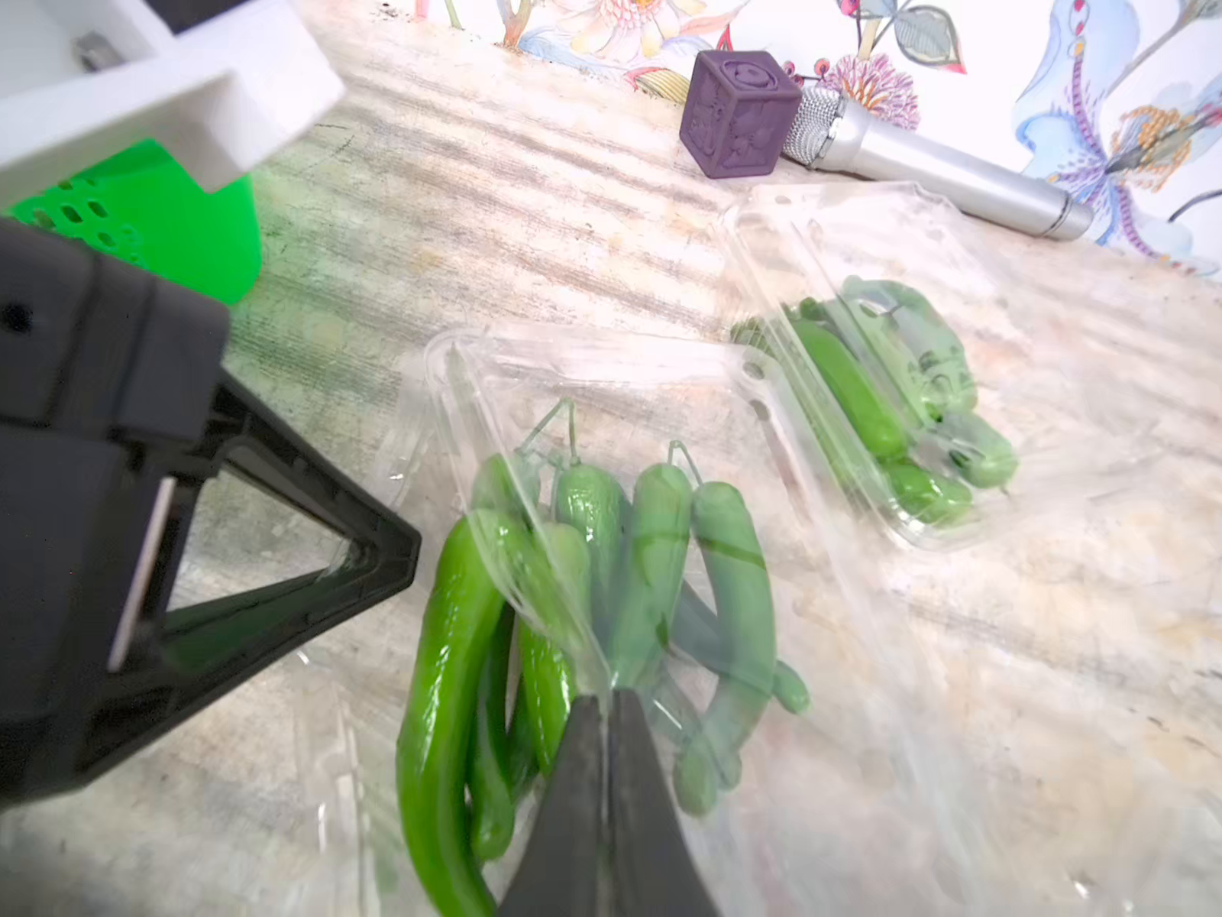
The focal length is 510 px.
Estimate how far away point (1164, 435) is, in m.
0.312
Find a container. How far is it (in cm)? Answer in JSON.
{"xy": [948, 371], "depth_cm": 24.6}
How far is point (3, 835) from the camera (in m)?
0.142
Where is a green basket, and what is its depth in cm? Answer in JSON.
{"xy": [133, 205], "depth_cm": 19.5}
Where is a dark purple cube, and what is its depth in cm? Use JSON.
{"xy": [744, 100], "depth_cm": 34.4}
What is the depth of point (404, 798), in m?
0.115
